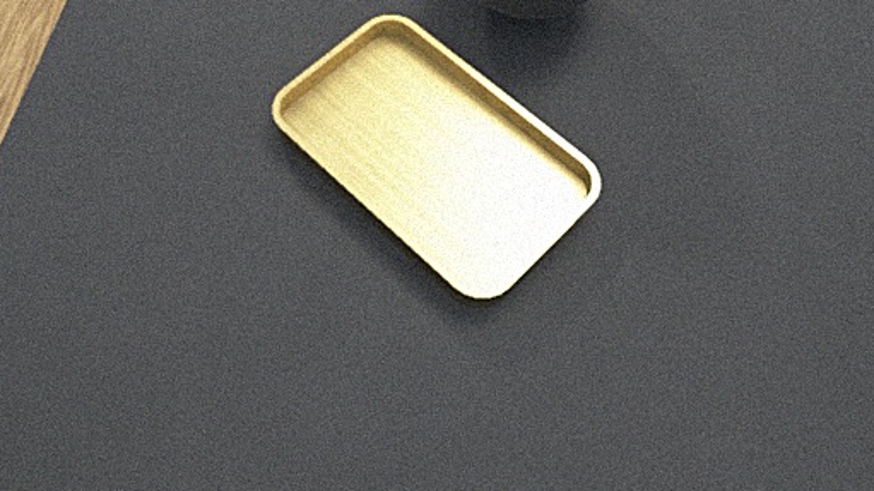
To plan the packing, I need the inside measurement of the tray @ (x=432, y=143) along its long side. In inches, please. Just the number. 4.2
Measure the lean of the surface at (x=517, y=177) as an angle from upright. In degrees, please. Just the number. 90
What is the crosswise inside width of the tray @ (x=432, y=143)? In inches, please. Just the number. 2.5
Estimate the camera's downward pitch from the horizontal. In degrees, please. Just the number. 66
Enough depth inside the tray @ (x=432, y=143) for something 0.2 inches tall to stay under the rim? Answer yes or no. Yes
